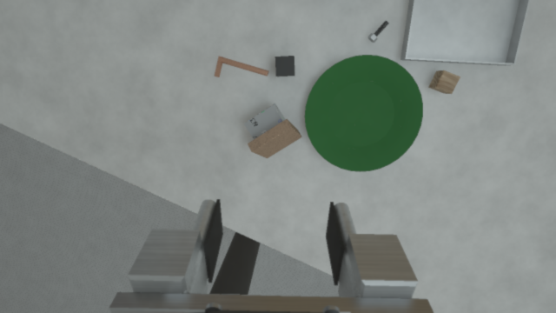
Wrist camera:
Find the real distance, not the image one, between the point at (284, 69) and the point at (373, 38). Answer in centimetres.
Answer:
14.9 cm
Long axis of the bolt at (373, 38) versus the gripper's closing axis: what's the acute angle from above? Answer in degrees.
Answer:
50 deg
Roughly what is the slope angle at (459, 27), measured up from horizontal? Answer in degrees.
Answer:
0 deg
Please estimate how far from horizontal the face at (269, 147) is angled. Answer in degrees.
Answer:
64 deg
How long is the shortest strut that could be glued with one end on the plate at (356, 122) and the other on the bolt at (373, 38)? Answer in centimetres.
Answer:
2.3 cm
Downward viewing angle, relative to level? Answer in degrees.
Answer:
76 deg
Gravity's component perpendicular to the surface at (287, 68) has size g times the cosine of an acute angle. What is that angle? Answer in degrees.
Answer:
0 deg
